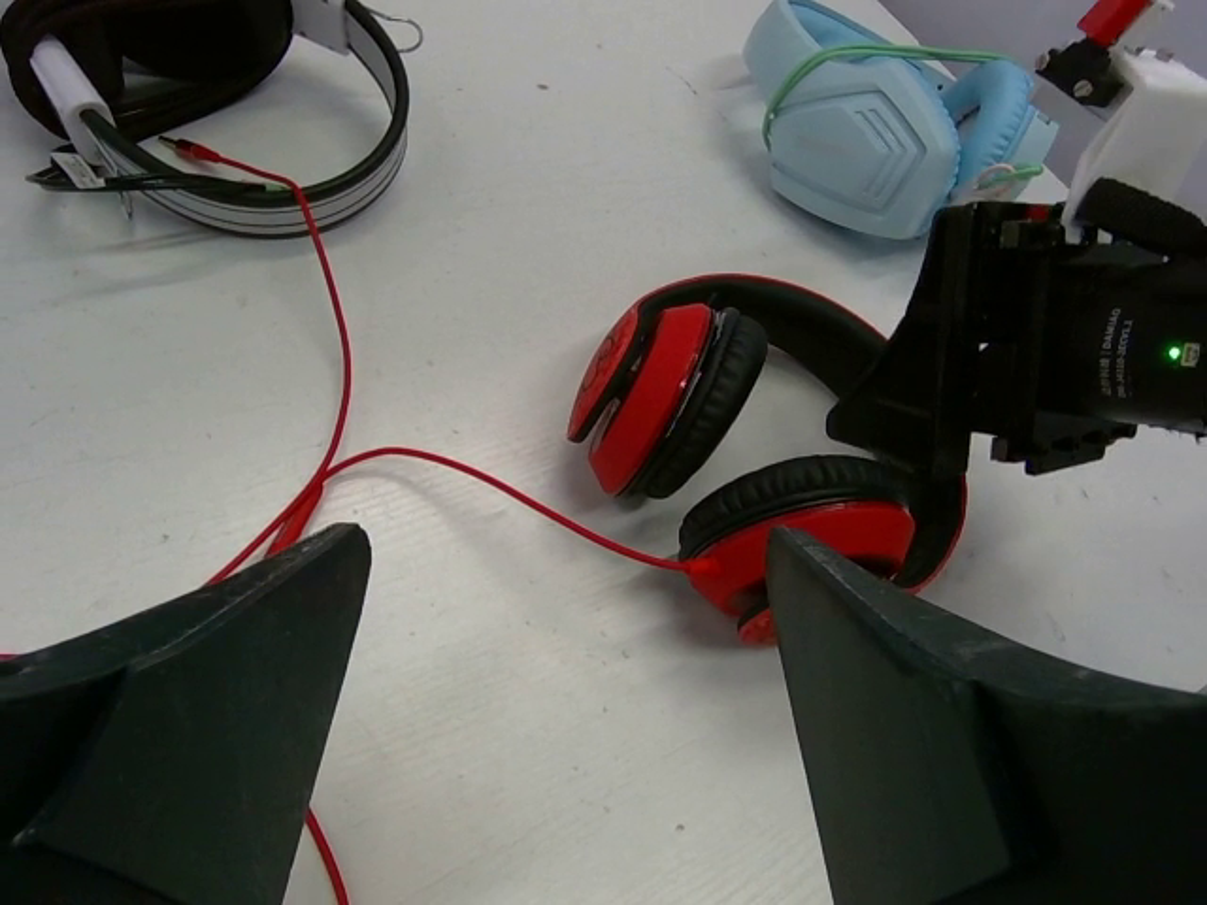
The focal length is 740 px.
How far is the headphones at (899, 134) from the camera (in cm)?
42.0
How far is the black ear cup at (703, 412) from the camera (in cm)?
28.8
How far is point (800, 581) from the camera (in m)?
0.124
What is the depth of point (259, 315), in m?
0.334
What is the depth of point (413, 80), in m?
0.445
